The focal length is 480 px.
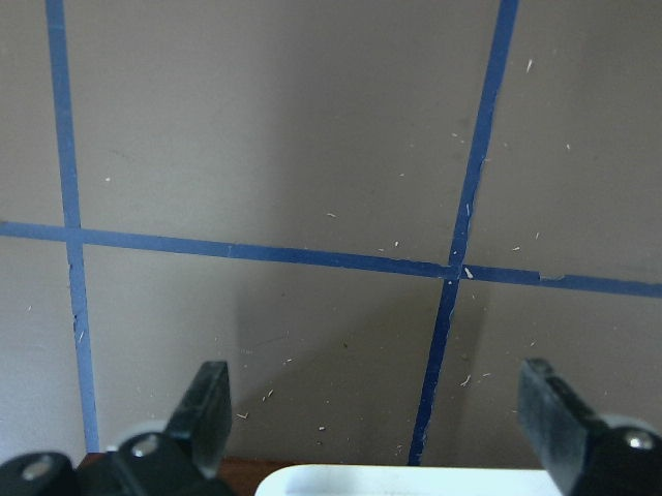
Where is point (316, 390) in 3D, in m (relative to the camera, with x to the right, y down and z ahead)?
(-0.016, 0.100, 0.336)

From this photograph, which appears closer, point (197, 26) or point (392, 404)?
point (197, 26)

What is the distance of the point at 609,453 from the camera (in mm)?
91

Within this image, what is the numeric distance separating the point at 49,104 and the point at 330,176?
0.16 meters

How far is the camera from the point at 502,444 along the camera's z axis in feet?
1.15

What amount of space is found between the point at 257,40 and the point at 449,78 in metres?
0.11

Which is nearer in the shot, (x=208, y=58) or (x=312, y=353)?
(x=208, y=58)

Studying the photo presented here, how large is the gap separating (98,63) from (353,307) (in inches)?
8.06

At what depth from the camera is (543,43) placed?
259 millimetres

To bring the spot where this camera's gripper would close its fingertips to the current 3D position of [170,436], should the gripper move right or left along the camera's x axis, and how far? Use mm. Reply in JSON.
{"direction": "left", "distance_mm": 48}

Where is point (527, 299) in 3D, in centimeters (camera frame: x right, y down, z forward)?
(12.1, 3.4, 31.1)

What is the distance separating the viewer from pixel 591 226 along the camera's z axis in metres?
0.29

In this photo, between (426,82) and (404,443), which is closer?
(426,82)

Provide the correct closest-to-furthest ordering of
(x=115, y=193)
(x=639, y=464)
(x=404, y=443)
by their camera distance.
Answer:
(x=639, y=464), (x=115, y=193), (x=404, y=443)

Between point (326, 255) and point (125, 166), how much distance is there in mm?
130

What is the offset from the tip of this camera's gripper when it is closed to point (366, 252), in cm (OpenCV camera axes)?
(0.6, -3.5, 14.1)

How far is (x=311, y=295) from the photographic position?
0.31 metres

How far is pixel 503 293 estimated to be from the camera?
1.015 feet

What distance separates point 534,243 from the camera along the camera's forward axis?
29.8cm

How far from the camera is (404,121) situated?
0.898 ft

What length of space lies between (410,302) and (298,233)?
0.09 metres

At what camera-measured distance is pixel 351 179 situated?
285 millimetres

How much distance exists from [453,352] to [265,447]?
0.15 m

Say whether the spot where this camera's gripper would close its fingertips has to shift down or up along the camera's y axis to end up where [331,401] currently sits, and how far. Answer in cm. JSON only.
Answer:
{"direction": "down", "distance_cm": 7.0}

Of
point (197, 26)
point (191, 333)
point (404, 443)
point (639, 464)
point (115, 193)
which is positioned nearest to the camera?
point (639, 464)

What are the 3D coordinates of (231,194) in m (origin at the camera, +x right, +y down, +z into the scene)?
(-0.065, -0.031, 0.289)

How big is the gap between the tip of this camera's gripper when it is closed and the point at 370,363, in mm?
174
